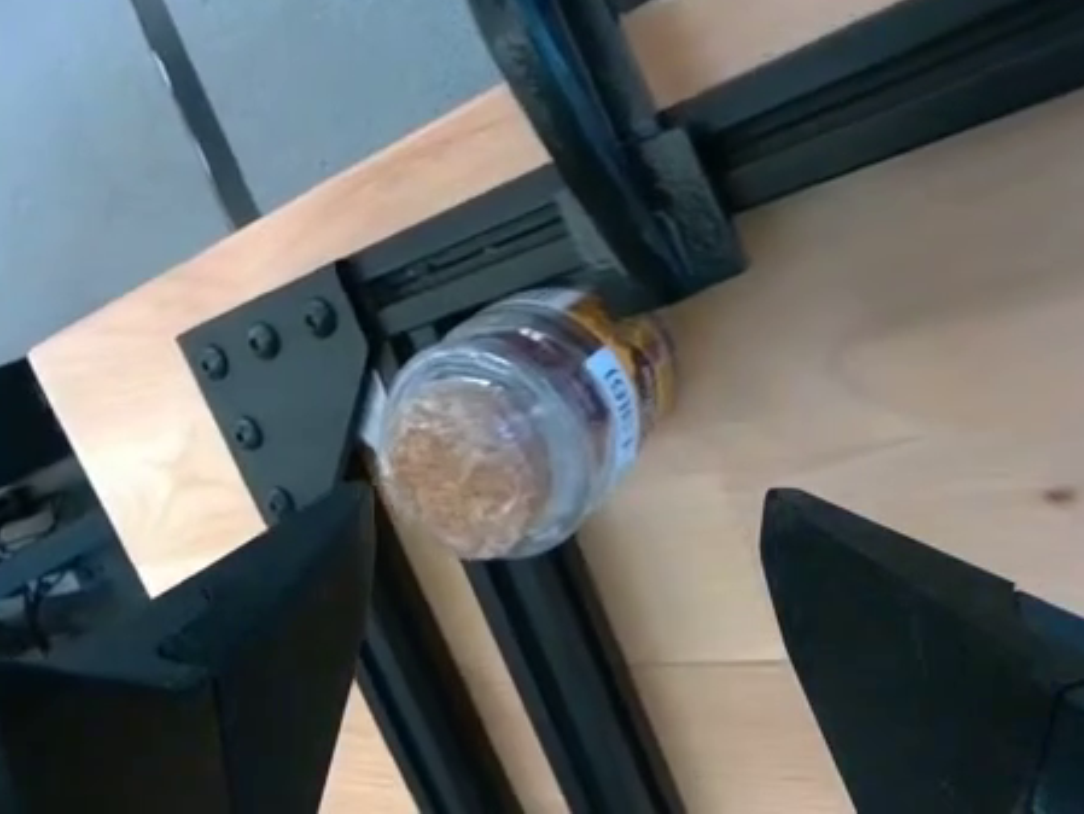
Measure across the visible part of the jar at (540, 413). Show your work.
Real span ≈ 6.1 cm
Edges: (392, 513), (663, 332)
Span in pixels = sqrt((663 - 392)^2 + (513 - 332)^2) = 326 px
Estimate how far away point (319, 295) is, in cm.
16.9
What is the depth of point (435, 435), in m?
0.122
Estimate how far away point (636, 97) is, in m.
0.122
